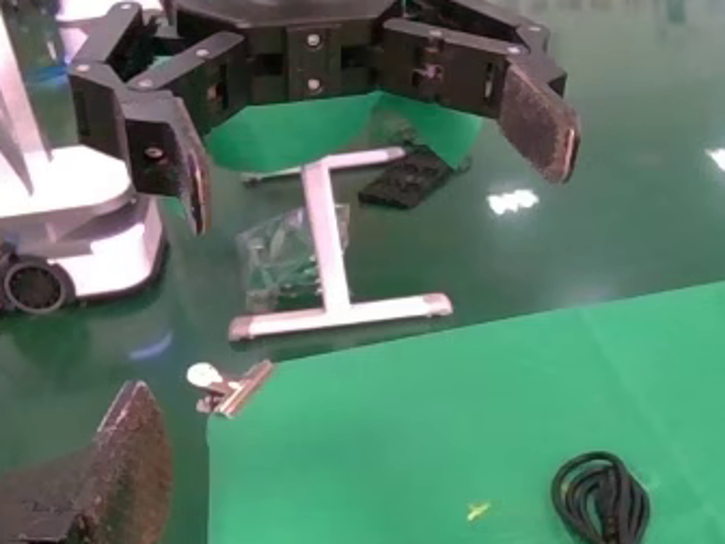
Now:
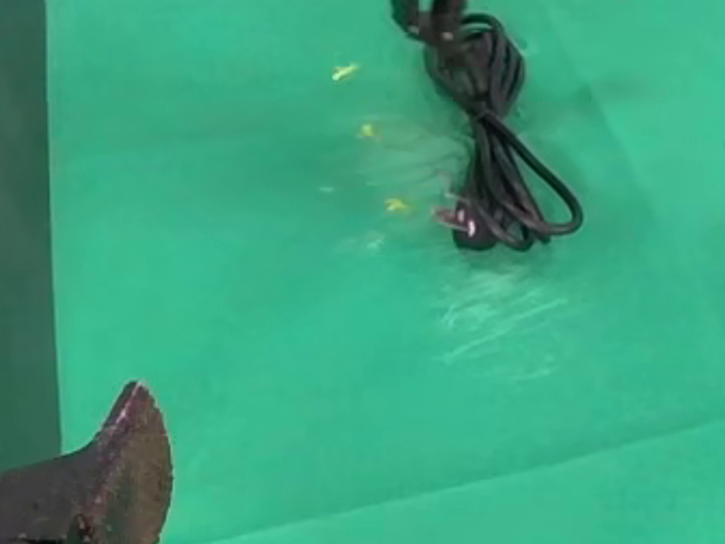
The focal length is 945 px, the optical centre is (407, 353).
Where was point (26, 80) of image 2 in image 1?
[172, 469]
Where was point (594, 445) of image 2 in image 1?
out of view
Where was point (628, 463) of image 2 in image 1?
out of view
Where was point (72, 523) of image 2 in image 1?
on the gripper
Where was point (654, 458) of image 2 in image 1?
out of view
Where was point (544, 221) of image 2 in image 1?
out of view
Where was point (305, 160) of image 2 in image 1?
out of view
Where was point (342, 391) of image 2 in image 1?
out of view
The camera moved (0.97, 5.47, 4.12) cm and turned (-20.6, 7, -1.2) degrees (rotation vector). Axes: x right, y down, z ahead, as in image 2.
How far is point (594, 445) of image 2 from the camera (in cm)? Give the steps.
Same point in image 1: out of view, so can't triangulate
Depth by eye ≈ 45.3 cm
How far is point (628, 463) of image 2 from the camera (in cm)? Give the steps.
Same point in image 1: out of view, so can't triangulate
Depth by eye ≈ 44.7 cm
